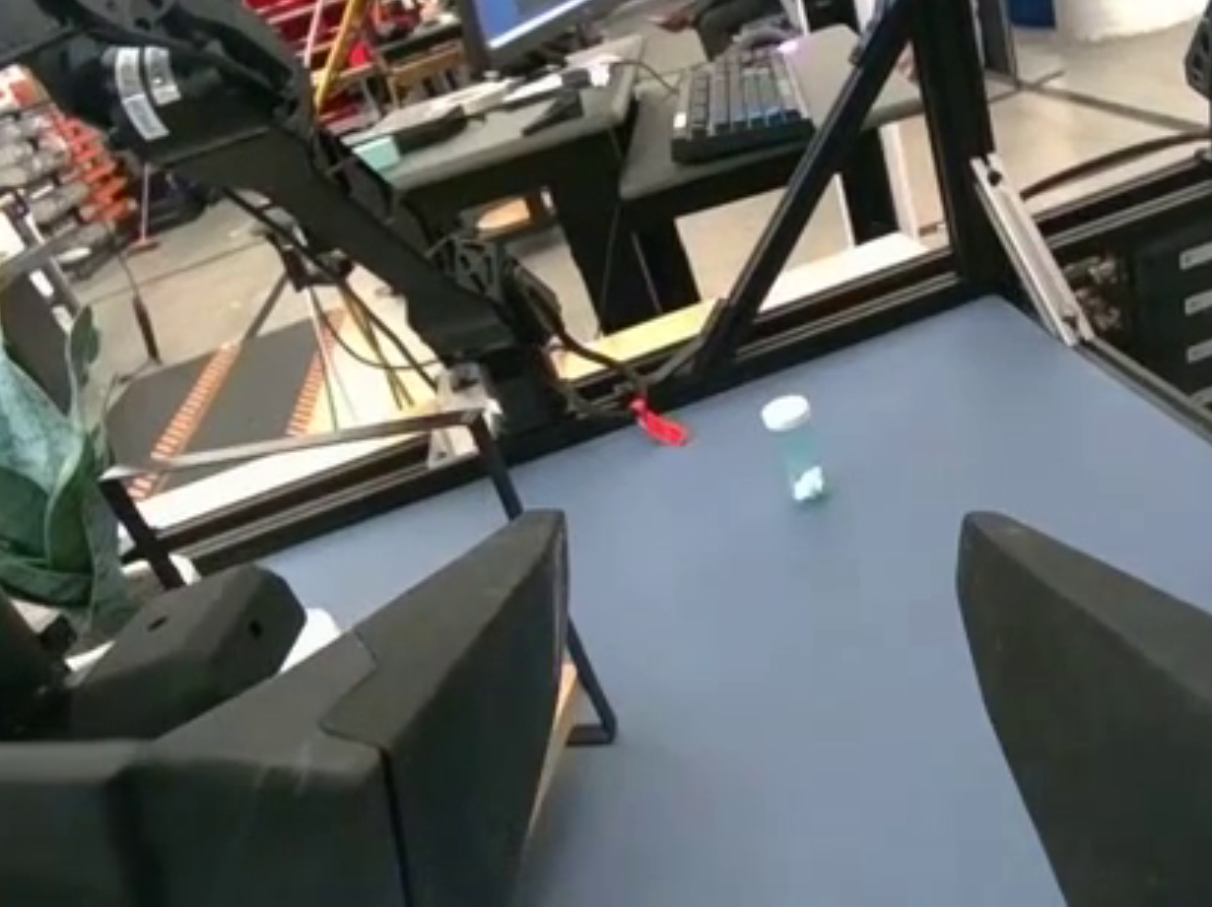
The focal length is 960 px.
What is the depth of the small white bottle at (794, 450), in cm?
58.9
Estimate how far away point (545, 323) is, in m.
0.693
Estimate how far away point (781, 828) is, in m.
0.388
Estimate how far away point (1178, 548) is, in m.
0.457
